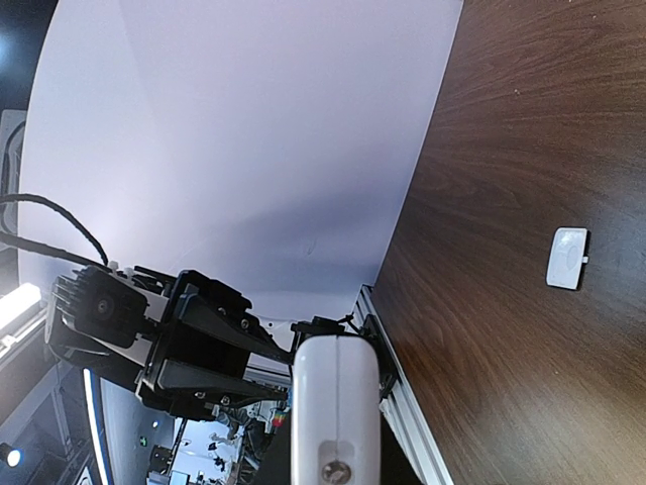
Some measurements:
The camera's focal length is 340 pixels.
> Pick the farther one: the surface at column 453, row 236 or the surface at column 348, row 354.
the surface at column 453, row 236
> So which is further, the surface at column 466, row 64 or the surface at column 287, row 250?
the surface at column 287, row 250
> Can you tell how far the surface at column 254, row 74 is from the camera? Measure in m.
0.619 m
